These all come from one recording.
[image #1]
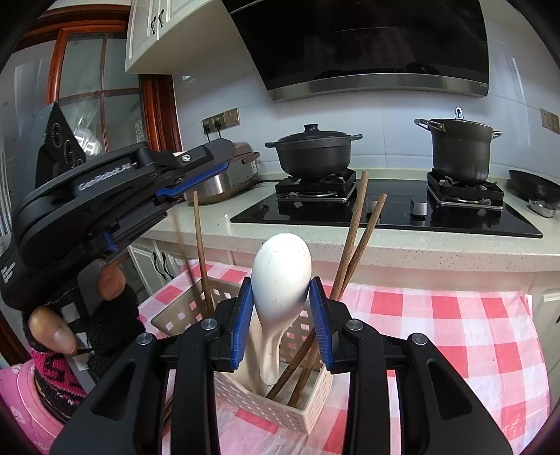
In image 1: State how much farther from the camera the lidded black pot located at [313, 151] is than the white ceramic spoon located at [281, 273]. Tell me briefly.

Roughly 17.0 in.

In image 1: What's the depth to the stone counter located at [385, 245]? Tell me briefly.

Roughly 13.0 in from the viewpoint.

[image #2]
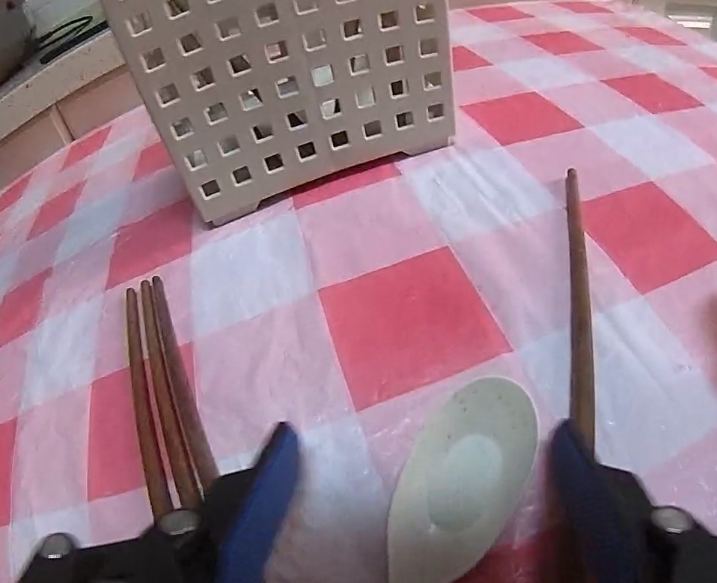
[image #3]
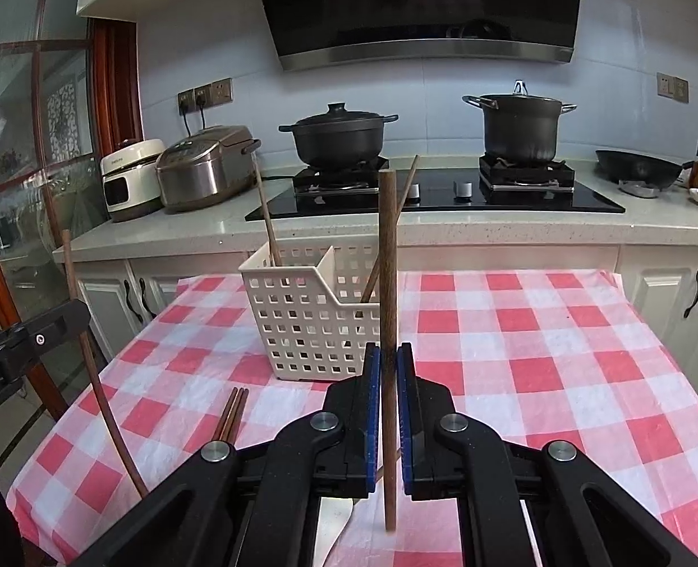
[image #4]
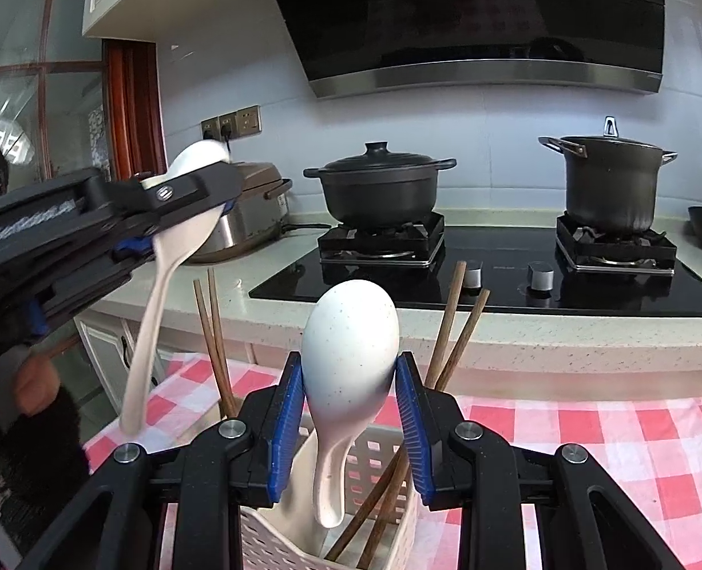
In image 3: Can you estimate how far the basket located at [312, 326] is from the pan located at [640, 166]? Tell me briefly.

I get 39.8 in.

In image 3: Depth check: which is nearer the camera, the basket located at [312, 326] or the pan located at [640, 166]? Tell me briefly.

The basket is the nearer one.

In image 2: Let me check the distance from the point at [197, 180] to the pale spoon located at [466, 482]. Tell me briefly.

7.0 in

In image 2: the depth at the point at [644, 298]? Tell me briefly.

Around 5.9 in.

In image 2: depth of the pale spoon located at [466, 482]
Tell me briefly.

About 4.8 in.

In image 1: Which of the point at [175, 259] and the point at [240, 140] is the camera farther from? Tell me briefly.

The point at [240, 140] sits farther back.

